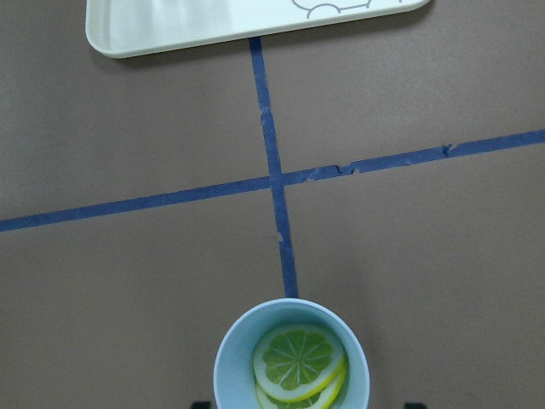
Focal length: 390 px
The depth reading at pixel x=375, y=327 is 270 mm.
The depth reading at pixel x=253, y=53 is 334 mm.
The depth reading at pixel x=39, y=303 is 308 mm.
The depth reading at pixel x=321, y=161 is 303 mm.
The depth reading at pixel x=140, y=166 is 323 mm.
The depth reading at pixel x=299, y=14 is 334 mm.
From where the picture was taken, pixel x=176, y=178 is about 316 mm away.
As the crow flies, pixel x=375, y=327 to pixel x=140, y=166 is 219 mm.
